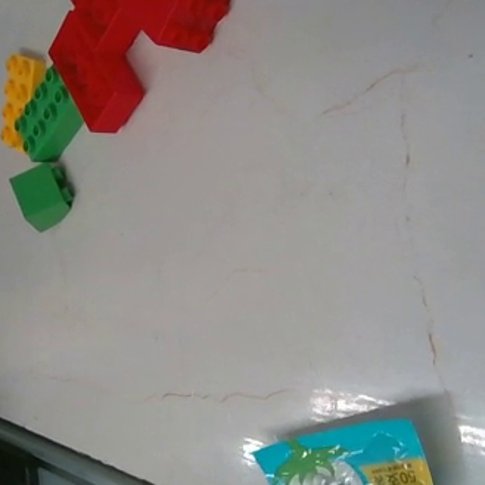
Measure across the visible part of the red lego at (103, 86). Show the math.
Physical size ≈ 6.9 cm
Opposite edges: (65, 19), (124, 123)
Apparent size = √((124 − 65)² + (123 − 19)²) = 120 px
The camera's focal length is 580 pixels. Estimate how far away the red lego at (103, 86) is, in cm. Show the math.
Depth = focal length × physical size / apparent size = 580 × 6.9 / 120 = 33.4 cm
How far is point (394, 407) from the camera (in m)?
0.252
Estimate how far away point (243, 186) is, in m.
0.289
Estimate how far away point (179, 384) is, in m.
0.347
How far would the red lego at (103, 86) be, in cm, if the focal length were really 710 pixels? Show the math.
Depth = focal length × physical size / apparent size = 710 × 6.9 / 120 = 40.8 cm
